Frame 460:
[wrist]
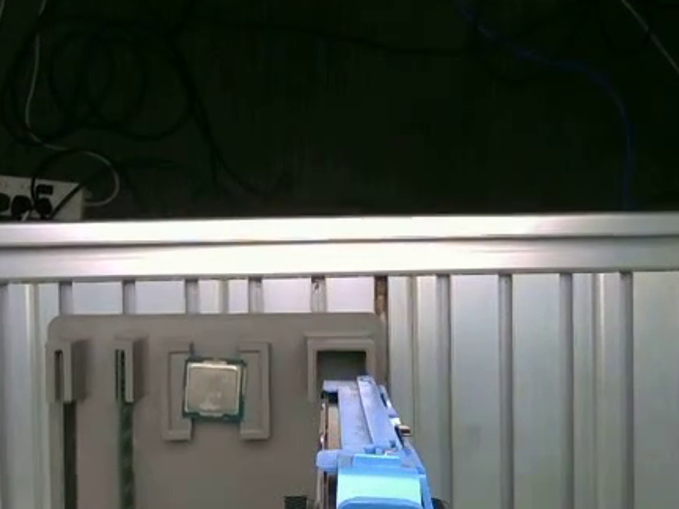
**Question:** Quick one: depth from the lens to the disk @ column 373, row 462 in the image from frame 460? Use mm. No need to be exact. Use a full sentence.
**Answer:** Along the camera's viewing axis, the disk @ column 373, row 462 in the image from frame 460 is 142 millimeters out.

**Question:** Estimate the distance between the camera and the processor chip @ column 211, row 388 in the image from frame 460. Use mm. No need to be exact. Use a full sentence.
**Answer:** Judging by eye, the processor chip @ column 211, row 388 in the image from frame 460 is 368 millimeters from the camera.

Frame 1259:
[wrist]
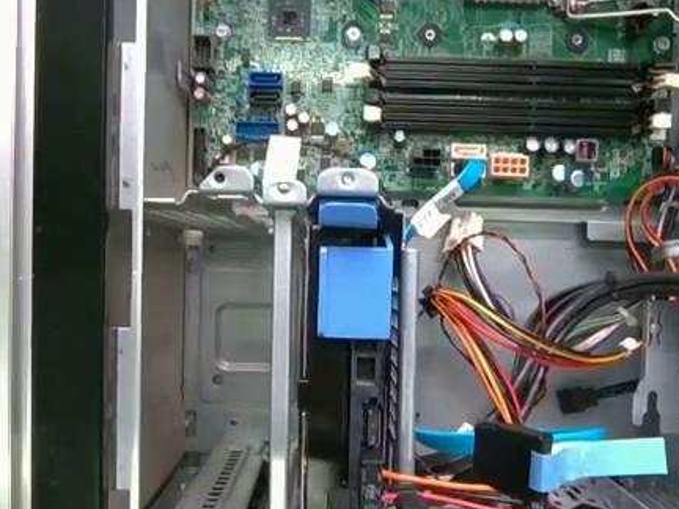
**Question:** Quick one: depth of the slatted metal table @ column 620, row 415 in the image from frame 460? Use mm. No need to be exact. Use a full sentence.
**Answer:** In camera coordinates, the slatted metal table @ column 620, row 415 in the image from frame 460 has a depth of 398 millimeters.

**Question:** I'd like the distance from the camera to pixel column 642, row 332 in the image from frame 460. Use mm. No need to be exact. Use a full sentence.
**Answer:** The z-distance from the camera to pixel column 642, row 332 in the image from frame 460 is 400 millimeters.

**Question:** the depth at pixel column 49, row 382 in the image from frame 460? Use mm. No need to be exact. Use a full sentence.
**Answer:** The distance between the lens and pixel column 49, row 382 in the image from frame 460 is 357 millimeters.

